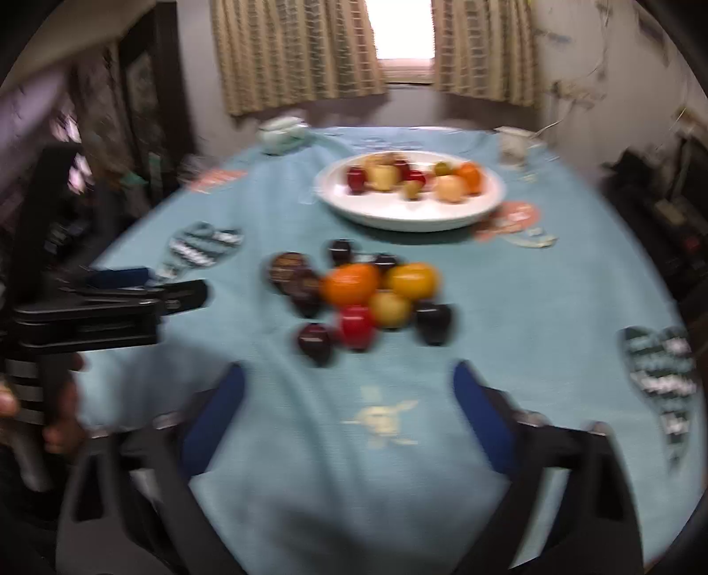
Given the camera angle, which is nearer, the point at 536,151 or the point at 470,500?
the point at 470,500

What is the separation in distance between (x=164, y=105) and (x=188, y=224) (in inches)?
57.93

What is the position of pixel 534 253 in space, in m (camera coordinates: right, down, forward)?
(0.201, -0.039, 0.247)

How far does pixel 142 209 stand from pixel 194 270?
86.19 inches

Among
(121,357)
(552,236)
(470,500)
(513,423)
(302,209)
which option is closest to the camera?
(513,423)

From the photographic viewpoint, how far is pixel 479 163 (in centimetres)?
45.2

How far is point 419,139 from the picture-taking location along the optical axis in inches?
22.94

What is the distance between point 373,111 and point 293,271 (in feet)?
3.87

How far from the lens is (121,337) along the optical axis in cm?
8.8

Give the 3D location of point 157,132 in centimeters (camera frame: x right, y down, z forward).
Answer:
(-122.5, -99.5, 118.3)

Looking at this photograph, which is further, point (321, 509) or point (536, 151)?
point (536, 151)

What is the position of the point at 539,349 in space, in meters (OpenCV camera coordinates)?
(0.145, 0.047, 0.169)

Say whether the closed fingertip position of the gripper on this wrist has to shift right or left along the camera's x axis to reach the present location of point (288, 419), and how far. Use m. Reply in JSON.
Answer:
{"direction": "left", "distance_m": 0.042}

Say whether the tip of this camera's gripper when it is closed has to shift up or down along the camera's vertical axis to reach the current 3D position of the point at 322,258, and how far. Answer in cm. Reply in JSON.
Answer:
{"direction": "up", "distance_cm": 6.8}

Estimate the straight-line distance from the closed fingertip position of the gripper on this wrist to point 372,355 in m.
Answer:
0.07

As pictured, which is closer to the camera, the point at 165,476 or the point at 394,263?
the point at 165,476

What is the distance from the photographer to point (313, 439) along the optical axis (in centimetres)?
14.8

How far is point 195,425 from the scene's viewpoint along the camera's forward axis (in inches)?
2.47

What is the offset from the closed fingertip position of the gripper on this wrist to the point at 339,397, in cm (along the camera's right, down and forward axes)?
(-0.9, 3.6, 4.2)

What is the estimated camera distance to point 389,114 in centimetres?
106.0

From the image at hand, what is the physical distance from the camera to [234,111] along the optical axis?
115.2 centimetres

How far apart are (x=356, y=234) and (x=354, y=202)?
7.4 centimetres

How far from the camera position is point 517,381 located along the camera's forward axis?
155mm

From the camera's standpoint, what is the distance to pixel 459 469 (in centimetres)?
12.3

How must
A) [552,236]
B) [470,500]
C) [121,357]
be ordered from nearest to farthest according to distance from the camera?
[470,500] → [121,357] → [552,236]

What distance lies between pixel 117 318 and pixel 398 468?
0.17 meters

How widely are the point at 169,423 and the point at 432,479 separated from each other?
13.5cm
